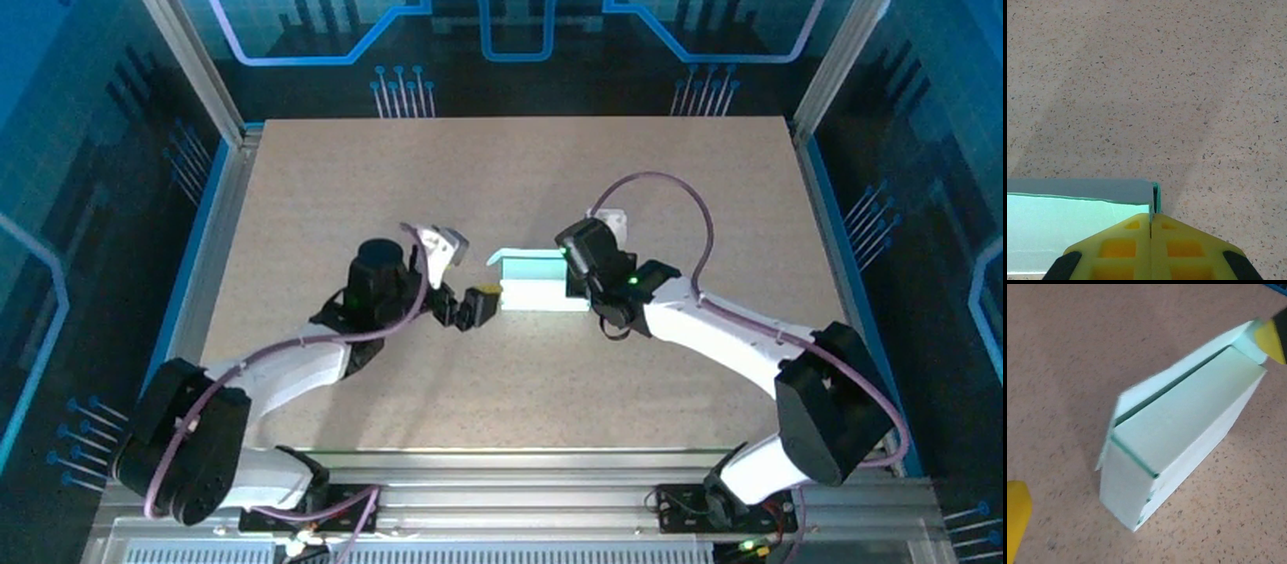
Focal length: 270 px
am I lined up on the paper box @ (1177, 439) to within 4 centimetres
[A] No [B] Yes
[B]
how far ahead along the gripper direction is the paper box @ (1177, 439)
[A] 6.8 centimetres [B] 18.1 centimetres [C] 29.5 centimetres [D] 11.1 centimetres
[A]
